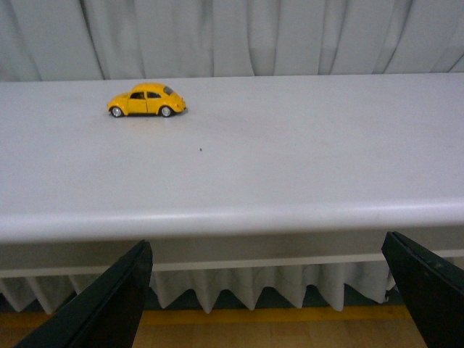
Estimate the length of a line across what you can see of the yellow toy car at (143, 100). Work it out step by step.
Real size ≈ 11.4 cm
Edges: (112, 100), (183, 100)
Size in pixels = 183 − 112 = 71 px
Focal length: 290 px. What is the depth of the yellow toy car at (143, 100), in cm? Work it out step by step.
Depth = focal length × real size / size in pixels = 290 × 11.4 / 71 = 46.6 cm
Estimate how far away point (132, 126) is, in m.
0.44
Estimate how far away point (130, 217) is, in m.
0.26
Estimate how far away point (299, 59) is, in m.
0.59
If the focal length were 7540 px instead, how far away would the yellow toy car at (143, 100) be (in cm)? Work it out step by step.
Depth = focal length × real size / size in pixels = 7540 × 11.4 / 71 = 1210.6 cm
